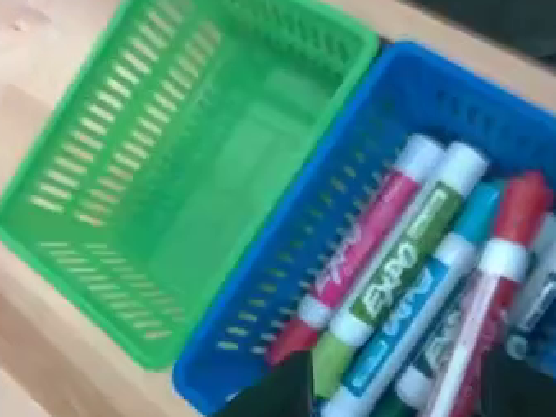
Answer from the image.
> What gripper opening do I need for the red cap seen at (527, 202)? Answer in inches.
0.6
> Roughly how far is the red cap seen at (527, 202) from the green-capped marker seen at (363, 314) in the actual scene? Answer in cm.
7.5
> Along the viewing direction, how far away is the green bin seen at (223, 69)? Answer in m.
0.269
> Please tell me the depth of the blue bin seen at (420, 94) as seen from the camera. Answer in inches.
8.0
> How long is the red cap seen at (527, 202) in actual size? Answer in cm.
2.7
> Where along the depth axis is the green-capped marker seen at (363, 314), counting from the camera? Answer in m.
0.214
